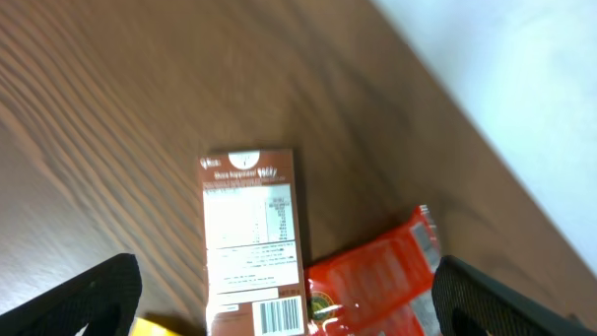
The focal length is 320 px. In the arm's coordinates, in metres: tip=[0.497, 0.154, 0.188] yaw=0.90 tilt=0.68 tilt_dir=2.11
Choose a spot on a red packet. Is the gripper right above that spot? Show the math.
Red packet: at (370, 285)
Going straight down, the gripper lands at: (225, 237)
Gap right in the image: about 0.123 m
Gap up in the image: about -0.040 m
Image right, in the arm's axes = (cos(yaw), sin(yaw)) = (cos(0.90), sin(0.90)) = (0.622, 0.783)
Image up, in the arm's axes = (-sin(yaw), cos(yaw)) = (-0.783, 0.622)
Move = gap right * image right + gap up * image up = 0.123 * (0.622, 0.783) + (-0.040) * (-0.783, 0.622) = (0.108, 0.071) m
Goal = tip + move = (0.497, 0.154) + (0.108, 0.071) = (0.605, 0.225) m
Length of the move = sqrt(0.108^2 + 0.071^2) = 0.129 m
Lined up (within 0.02 m)? 0.129 >= 0.02, so no
